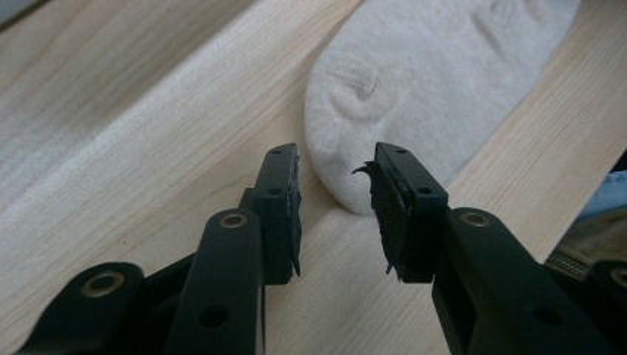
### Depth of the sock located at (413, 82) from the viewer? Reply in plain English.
The distance between the lens and the sock located at (413, 82) is 144 mm.

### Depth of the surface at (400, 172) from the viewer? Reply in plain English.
The distance between the lens and the surface at (400, 172) is 89 mm.

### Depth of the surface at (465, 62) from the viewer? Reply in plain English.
The distance between the lens and the surface at (465, 62) is 151 mm.

